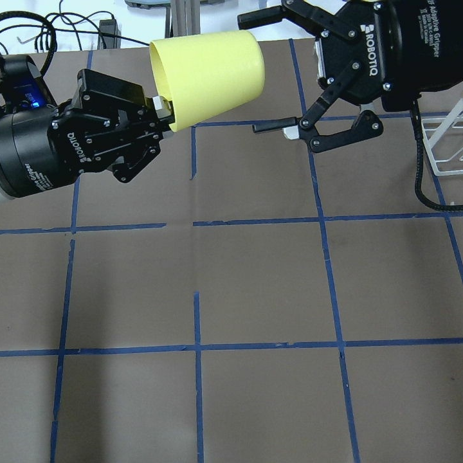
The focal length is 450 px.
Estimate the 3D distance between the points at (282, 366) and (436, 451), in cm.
26.1
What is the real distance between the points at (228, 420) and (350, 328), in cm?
26.4
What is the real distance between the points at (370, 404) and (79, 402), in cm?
48.1
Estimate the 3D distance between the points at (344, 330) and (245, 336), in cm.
17.2
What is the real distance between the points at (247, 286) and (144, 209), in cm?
25.7
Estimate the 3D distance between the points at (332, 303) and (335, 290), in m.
0.027
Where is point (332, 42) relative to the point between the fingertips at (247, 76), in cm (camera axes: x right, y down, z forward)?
6.6, -1.9, -2.6
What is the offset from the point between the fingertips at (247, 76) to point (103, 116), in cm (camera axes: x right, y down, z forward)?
-12.7, 3.7, -0.5
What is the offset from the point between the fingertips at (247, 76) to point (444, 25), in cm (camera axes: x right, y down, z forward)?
13.6, -1.5, -6.6
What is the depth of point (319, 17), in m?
0.364
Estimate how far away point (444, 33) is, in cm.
33.2
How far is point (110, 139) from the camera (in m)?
0.411
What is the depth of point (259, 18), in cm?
38.2
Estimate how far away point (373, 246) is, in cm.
84.2
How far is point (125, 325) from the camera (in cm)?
80.8
